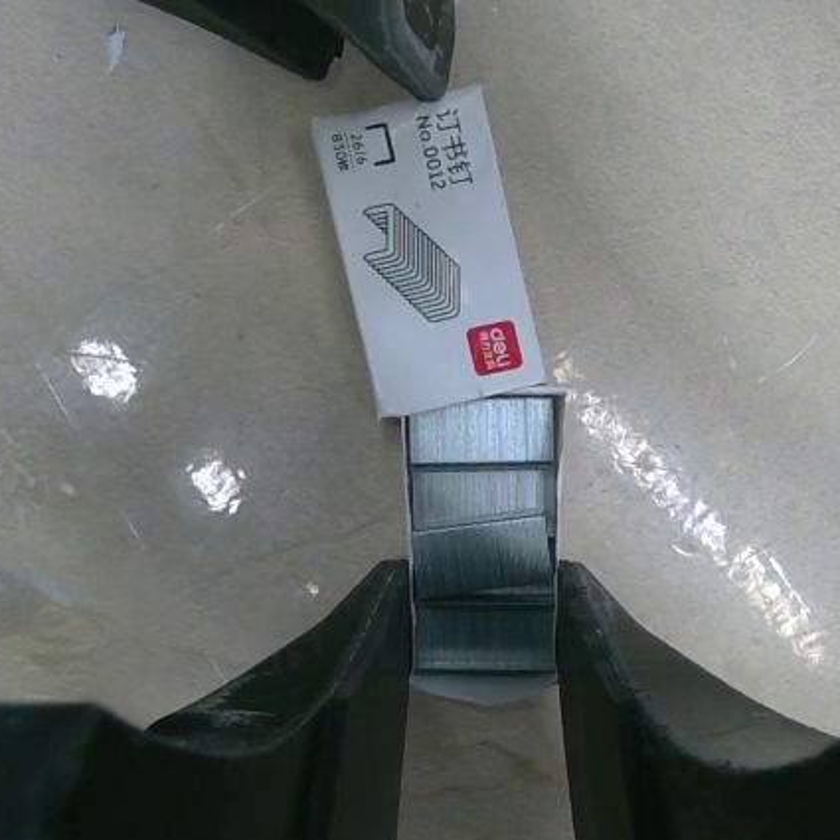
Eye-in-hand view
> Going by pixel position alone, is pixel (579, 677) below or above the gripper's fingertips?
below
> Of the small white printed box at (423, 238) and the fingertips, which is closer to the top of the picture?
the small white printed box at (423, 238)
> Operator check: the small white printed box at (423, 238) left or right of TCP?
left
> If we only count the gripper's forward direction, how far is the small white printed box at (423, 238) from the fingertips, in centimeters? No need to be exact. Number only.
4
